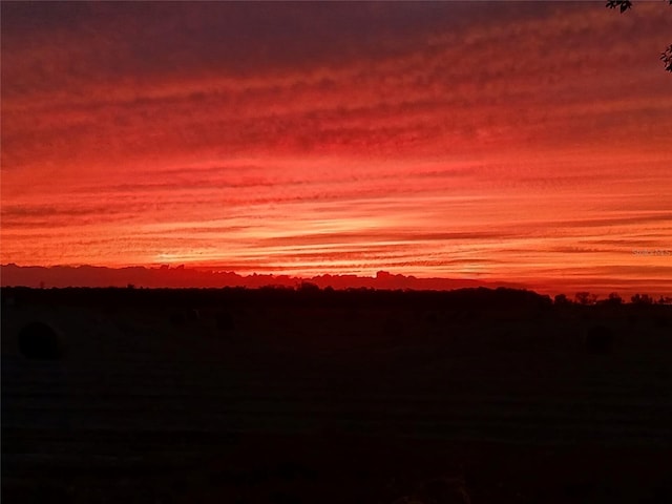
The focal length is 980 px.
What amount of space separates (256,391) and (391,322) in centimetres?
3919

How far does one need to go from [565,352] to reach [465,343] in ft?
21.3

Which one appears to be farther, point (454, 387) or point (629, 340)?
point (629, 340)

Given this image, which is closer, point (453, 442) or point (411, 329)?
point (453, 442)

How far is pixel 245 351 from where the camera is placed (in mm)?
41375

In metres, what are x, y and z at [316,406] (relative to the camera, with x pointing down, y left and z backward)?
(3.69, 0.46, -23.41)

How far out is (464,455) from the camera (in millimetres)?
17359

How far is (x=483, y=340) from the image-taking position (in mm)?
50812

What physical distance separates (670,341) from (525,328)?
9.90 metres

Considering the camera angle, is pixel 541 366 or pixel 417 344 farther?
pixel 417 344

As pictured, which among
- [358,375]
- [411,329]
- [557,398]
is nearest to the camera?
[557,398]

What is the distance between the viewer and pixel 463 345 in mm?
47438

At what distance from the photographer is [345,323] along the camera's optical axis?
77062mm

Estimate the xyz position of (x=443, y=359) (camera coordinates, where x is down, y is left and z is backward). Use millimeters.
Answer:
(4227, -4227, -38625)

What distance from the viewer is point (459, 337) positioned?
5488 cm

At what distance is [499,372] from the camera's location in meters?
34.1

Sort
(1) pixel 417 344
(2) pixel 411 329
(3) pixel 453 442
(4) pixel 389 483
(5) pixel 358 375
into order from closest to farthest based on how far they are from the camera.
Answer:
1. (4) pixel 389 483
2. (3) pixel 453 442
3. (5) pixel 358 375
4. (1) pixel 417 344
5. (2) pixel 411 329

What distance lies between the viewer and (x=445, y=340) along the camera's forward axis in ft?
170

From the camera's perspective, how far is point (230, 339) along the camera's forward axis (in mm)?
49750

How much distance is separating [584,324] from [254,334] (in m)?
23.6

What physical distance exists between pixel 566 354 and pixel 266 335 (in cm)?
1849

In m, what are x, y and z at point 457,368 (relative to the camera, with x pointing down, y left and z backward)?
(4.15, -4.34, -35.22)

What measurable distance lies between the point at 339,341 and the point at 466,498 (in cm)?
3752
